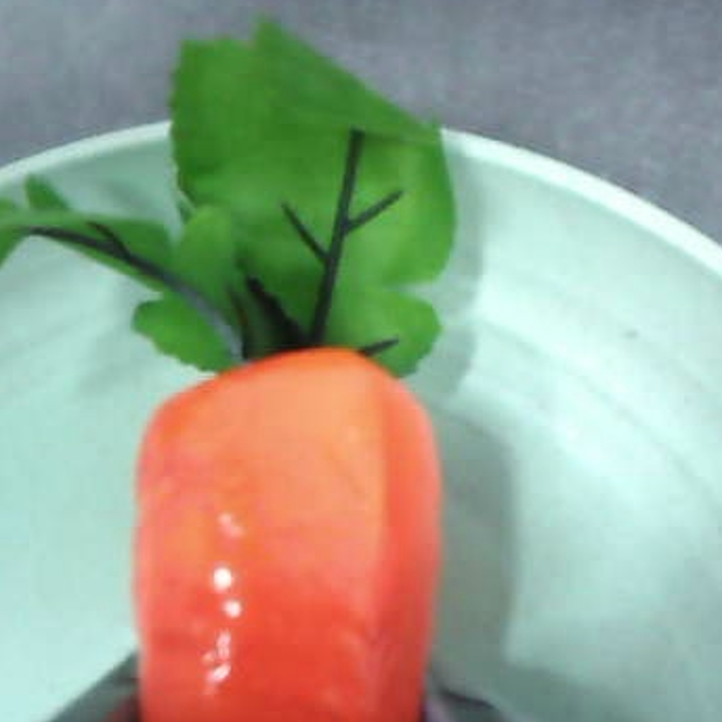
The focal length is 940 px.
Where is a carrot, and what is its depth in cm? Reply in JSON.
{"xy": [290, 483], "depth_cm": 10.3}
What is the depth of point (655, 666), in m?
0.13
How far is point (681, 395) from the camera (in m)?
0.14
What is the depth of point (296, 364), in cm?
10.9
